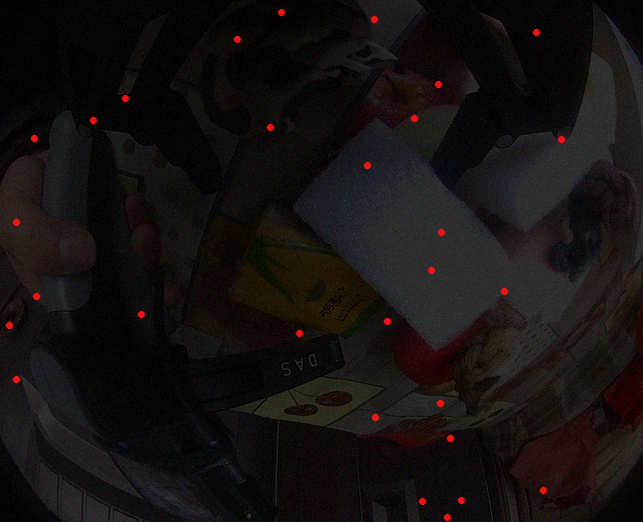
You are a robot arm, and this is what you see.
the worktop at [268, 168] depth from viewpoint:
4.3 inches.
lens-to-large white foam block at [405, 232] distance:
3.7 inches.
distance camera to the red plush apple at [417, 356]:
5.1 inches.
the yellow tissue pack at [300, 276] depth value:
4.3 inches.
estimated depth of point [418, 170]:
3.6 inches.
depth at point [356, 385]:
8.6 inches.
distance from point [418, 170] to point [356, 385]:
8.0 inches.
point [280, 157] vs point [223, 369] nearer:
Point [223, 369].
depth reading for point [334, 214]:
3.8 inches.
